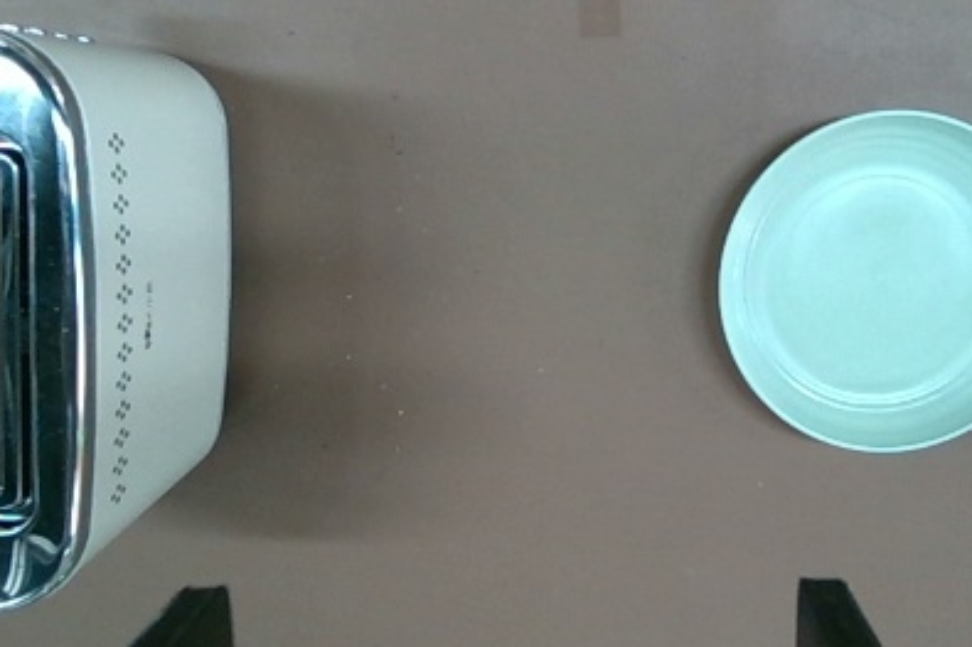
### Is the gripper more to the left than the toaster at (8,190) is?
No

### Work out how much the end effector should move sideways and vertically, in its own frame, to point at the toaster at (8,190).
Move the gripper 21.6 centimeters left and 6.5 centimeters up.

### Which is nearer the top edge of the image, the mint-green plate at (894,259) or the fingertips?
The mint-green plate at (894,259) is closer to the top edge than the fingertips.

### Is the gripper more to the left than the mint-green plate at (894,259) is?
Yes

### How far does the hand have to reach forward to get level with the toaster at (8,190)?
21.5 centimeters more.

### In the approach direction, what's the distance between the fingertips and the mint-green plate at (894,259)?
39.7 centimeters ahead.

